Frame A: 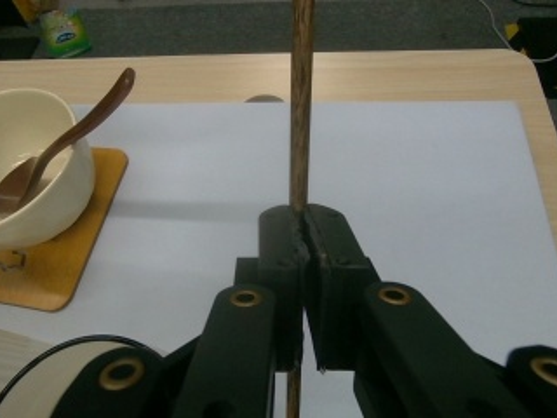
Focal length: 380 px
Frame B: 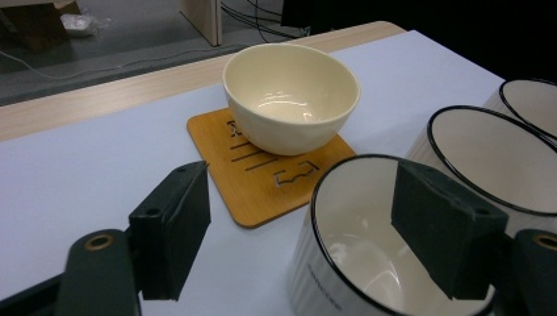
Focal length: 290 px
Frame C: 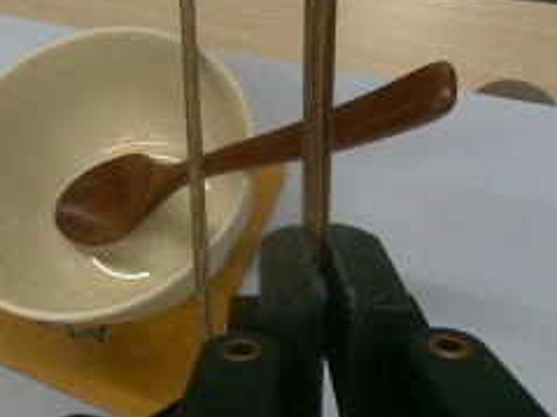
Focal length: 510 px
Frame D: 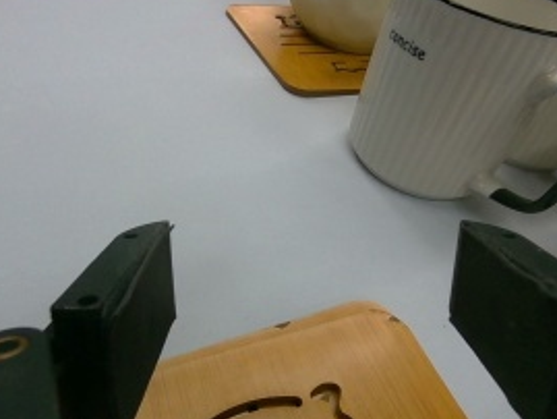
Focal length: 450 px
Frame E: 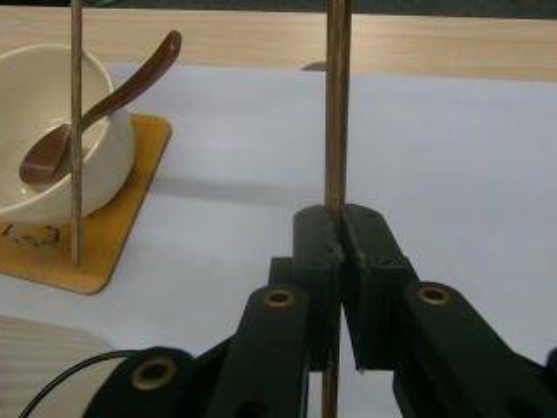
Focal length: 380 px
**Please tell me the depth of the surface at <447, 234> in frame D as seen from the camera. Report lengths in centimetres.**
About 22.8 cm.

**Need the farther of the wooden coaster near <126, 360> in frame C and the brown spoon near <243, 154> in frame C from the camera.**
I think the wooden coaster.

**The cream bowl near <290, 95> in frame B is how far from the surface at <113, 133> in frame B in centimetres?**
~18.3 cm

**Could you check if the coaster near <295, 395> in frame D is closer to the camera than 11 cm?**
No.

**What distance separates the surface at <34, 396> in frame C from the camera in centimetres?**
Around 21.7 cm.

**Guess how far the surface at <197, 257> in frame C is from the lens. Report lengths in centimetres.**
Looks like 15.8 cm.

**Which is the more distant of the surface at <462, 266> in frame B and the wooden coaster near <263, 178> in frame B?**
I'd go with the wooden coaster near <263, 178> in frame B.

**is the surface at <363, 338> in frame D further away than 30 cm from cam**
No.

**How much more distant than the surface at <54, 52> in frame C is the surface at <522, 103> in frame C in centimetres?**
Estimated 4.5 cm.

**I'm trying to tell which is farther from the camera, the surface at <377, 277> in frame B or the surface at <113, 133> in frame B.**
The surface at <113, 133> in frame B is deeper.

